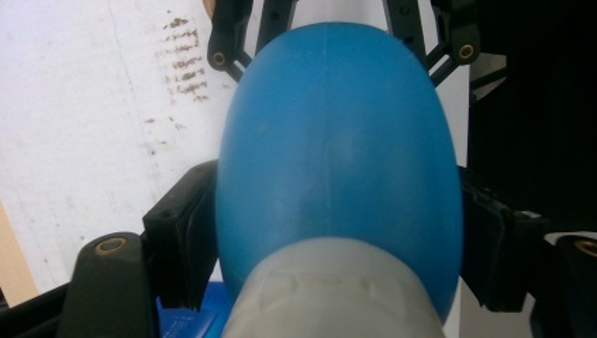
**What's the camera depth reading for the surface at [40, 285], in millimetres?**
383mm.

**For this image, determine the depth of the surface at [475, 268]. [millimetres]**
81mm.

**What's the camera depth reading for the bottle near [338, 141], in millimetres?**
66mm.

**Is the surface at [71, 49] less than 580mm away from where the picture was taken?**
Yes.

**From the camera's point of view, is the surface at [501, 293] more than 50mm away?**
Yes.

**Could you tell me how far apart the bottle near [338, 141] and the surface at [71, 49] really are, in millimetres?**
334mm.

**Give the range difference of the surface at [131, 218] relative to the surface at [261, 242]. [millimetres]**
266mm.

